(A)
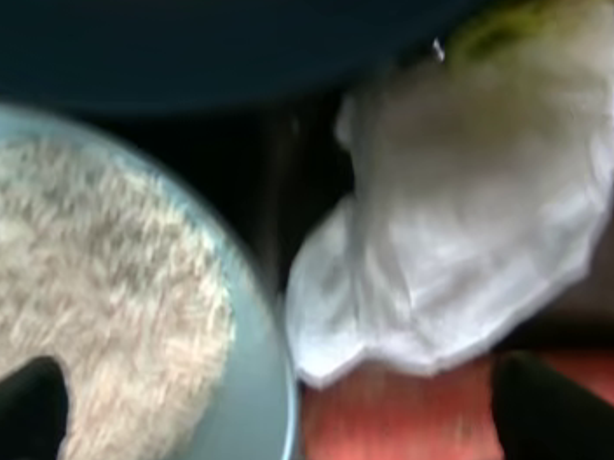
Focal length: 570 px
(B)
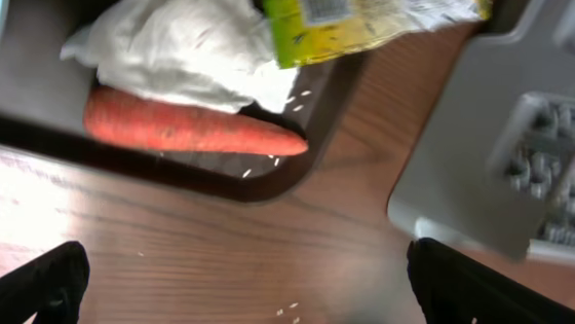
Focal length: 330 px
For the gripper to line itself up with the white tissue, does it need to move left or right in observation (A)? Right.
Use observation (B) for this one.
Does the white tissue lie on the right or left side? Left.
